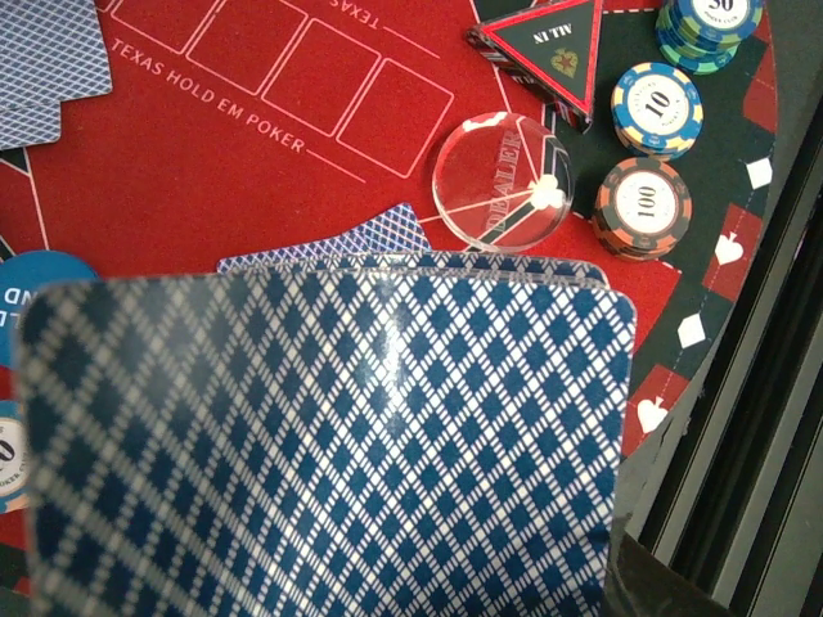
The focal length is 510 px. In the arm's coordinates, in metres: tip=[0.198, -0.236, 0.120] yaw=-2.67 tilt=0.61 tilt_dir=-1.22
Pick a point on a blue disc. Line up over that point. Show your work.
Blue disc: pixel (9, 462)
Where the gripper would land: (415, 486)
Gap right in the image ≈ -0.139 m
Gap up in the image ≈ -0.008 m (as if seen from straight overhead; perspective puts the point's pixel above the landing spot)
Image right, in the arm's axes = (cos(yaw), sin(yaw)) = (cos(-2.67), sin(-2.67)) = (-0.891, -0.454)
Image up, in the arm's axes = (-sin(yaw), cos(yaw)) = (0.454, -0.891)
Move = gap right × image right + gap up × image up = -0.139 × (-0.891, -0.454) + (-0.008) × (0.454, -0.891) = (0.120, 0.070) m
Goal = tip + move = (0.198, -0.236) + (0.120, 0.070) = (0.318, -0.166) m
Length of the move = √(0.120² + 0.070²) = 0.139 m
Lined up before the move (within 0.02 m)? 0.139 ≥ 0.02, so no
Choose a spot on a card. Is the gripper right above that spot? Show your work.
Card: pixel (32, 125)
Where the gripper would land: (415, 486)
Gap right in the image ≈ -0.149 m
Gap up in the image ≈ 0.124 m
Image right, in the arm's axes = (cos(yaw), sin(yaw)) = (cos(-2.67), sin(-2.67)) = (-0.891, -0.454)
Image up, in the arm's axes = (-sin(yaw), cos(yaw)) = (0.454, -0.891)
Move = gap right × image right + gap up × image up = -0.149 × (-0.891, -0.454) + 0.124 × (0.454, -0.891) = (0.189, -0.043) m
Goal = tip + move = (0.198, -0.236) + (0.189, -0.043) = (0.387, -0.279) m
Length of the move = √(0.189² + (-0.043)²) = 0.194 m
Lined up (within 0.02 m)? 0.194 ≥ 0.02, so no
